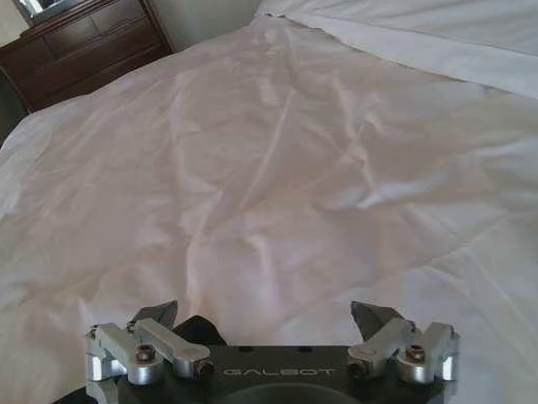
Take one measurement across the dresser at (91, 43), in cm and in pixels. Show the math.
Actual size ≈ 111.6 cm
Edge pixels: (11, 83), (154, 13)
Size in the image = √((154 - 11)² + (83 - 13)²) = 159 px
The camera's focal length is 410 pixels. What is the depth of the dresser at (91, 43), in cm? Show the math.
Distance from the camera = focal length · actual size / size in the image = 410 · 111.6 / 159 = 287.8 cm
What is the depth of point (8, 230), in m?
0.736
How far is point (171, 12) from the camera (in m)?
3.140
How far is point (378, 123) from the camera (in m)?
0.547
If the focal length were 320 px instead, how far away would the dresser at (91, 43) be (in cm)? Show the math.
Distance from the camera = focal length · actual size / size in the image = 320 · 111.6 / 159 = 224.6 cm
